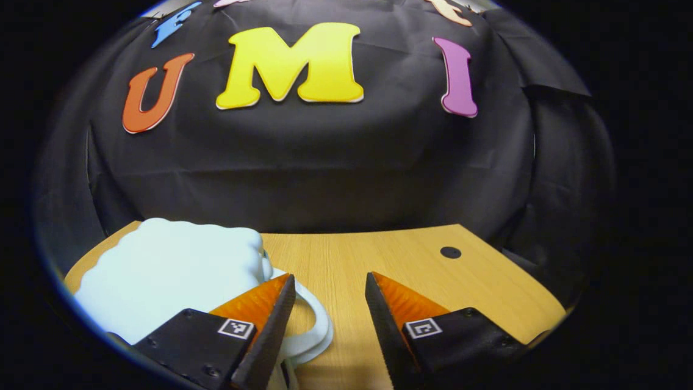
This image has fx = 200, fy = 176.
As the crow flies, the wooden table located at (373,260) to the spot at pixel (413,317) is 29.6 cm.
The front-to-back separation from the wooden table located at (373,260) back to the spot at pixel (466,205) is 17.1 cm.
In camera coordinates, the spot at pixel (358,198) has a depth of 46.5 cm.
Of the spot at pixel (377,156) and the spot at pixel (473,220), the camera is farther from the spot at pixel (473,220).
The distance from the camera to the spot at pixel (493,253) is 35.3 cm.
